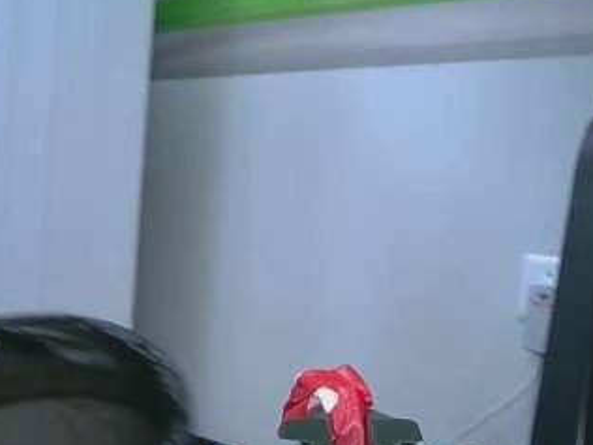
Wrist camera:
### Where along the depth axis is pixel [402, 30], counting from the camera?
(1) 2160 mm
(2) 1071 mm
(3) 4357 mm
(2)

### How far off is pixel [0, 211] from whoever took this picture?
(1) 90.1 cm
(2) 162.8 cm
(1)

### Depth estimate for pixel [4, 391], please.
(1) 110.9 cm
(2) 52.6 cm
(2)

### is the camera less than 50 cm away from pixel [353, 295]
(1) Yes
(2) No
(2)

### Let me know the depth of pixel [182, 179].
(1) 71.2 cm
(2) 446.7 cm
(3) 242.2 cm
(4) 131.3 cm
(4)

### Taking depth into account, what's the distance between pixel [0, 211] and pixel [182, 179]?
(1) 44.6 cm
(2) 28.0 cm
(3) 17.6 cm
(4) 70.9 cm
(1)

